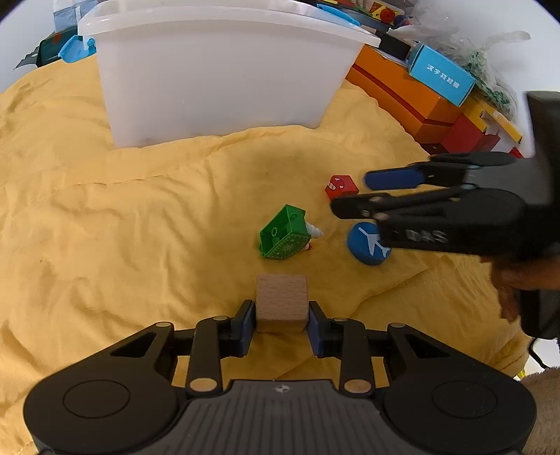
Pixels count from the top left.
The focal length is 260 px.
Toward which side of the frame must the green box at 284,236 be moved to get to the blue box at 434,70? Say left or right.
right

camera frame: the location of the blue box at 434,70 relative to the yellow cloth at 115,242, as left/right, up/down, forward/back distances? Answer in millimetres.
345 right; 263 up; 115 forward

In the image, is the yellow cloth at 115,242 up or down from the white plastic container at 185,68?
down

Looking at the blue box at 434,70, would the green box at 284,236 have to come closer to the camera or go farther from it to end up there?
farther

